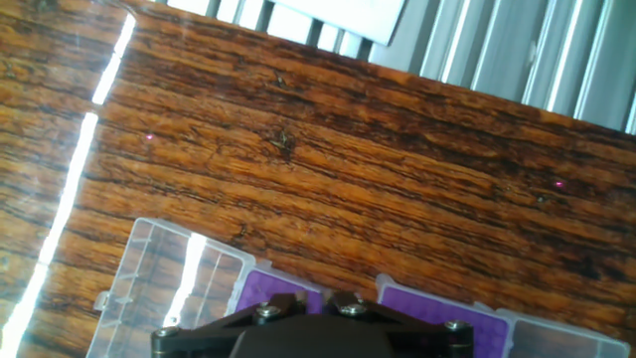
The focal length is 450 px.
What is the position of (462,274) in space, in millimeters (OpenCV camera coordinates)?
(103, 73, 328)

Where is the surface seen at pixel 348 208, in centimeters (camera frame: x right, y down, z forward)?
(2.0, 2.5, 33.4)

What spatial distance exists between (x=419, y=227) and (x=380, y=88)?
0.355 feet

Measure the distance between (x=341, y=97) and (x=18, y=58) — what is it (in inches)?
9.89

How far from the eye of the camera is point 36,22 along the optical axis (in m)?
0.349

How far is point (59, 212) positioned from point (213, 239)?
0.119m

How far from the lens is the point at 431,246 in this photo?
33.0 centimetres

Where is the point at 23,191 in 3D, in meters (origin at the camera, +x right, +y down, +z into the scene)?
(-0.225, 0.013, 0.341)

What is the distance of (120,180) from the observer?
1.115 ft

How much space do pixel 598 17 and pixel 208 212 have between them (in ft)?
1.079

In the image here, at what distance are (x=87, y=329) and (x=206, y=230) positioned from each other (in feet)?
0.374

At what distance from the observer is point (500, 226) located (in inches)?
12.98

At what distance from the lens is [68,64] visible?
346mm

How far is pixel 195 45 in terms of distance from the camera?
344mm

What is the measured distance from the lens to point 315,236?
0.334 m

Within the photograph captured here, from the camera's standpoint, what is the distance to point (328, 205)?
1.098ft

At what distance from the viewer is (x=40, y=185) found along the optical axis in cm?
34.1

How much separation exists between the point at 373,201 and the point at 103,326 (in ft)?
0.701
